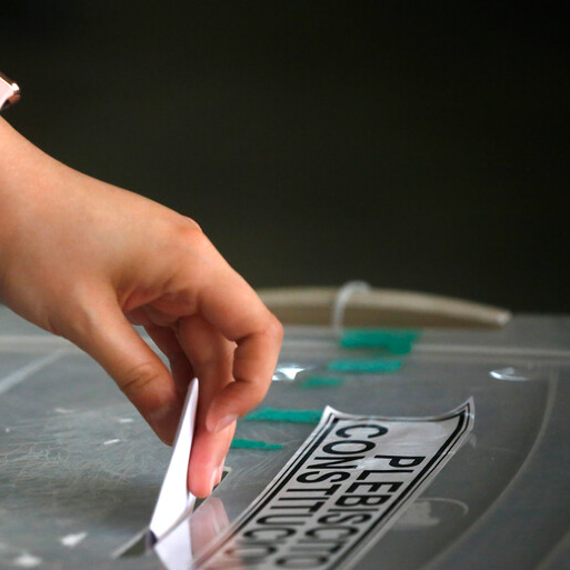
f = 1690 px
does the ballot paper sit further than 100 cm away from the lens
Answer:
No.
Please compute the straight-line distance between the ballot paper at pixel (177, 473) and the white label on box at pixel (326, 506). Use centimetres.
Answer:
5.0 cm.
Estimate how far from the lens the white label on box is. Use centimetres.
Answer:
55.5 cm.
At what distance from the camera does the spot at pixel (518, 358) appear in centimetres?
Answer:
70.6 cm.
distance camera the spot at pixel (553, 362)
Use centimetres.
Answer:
69.8 cm.
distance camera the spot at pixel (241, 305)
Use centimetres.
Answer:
57.4 cm.
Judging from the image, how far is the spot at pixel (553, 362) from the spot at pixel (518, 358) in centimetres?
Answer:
1.5 cm.
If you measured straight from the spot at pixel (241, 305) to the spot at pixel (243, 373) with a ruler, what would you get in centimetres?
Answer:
2.3 cm.
